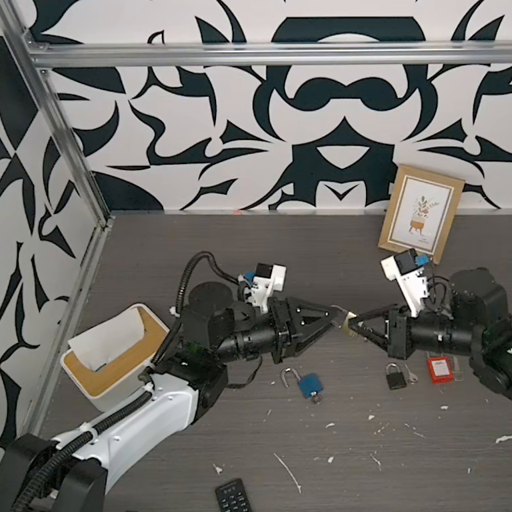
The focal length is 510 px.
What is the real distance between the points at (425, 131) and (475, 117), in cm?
10.8
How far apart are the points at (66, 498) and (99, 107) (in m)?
0.860
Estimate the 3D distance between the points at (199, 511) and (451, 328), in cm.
49.8
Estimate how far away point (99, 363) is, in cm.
91.7
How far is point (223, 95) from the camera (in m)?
1.046
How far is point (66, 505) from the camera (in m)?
0.424
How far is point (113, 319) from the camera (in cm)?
93.2
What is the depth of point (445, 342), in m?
0.679
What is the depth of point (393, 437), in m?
0.897
